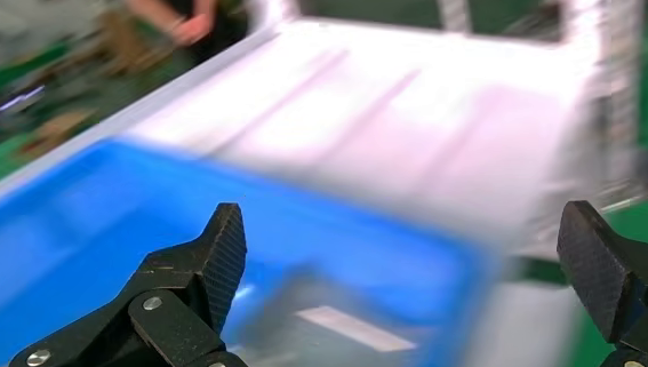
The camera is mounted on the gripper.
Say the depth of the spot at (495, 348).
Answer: 72.5 centimeters
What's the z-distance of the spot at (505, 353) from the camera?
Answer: 71.2 centimeters
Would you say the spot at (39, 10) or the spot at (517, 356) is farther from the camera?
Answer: The spot at (39, 10)
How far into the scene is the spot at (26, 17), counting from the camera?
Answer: 419.4 centimeters
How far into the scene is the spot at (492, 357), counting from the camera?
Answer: 71.3 centimeters
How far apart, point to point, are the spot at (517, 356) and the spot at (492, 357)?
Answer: 3.6 centimeters
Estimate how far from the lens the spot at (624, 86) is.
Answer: 126.5 centimeters
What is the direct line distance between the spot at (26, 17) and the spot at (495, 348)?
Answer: 463.8 centimeters
